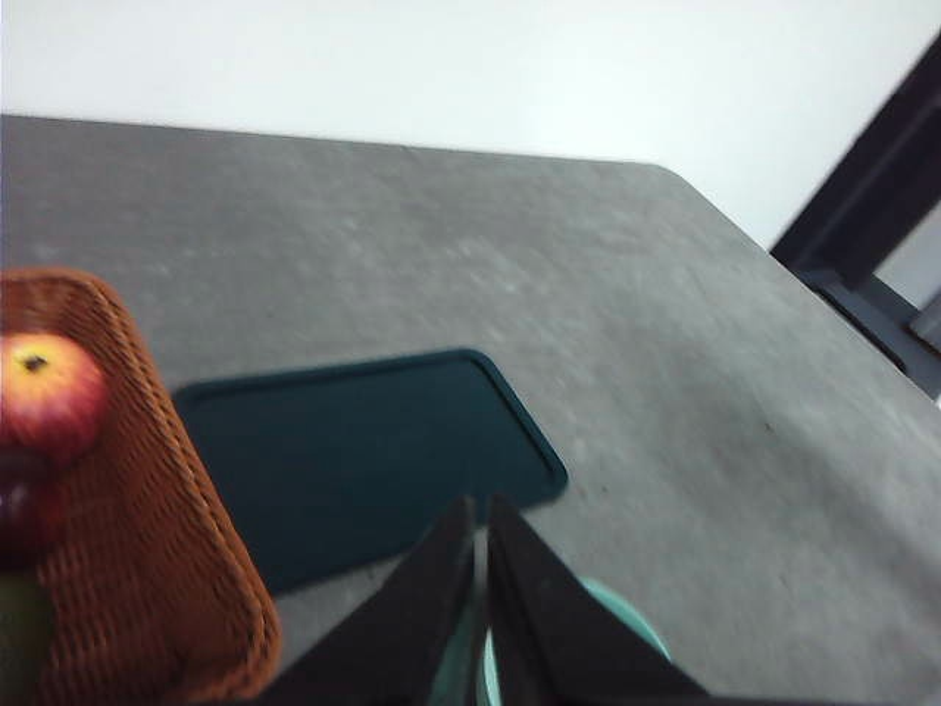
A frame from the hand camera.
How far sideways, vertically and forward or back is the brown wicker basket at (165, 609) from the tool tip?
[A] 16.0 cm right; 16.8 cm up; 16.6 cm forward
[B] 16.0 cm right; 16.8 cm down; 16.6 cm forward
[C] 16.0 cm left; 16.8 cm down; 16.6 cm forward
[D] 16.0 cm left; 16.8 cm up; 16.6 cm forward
[C] 16.0 cm left; 16.8 cm down; 16.6 cm forward
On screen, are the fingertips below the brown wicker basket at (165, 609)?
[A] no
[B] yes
[A] no
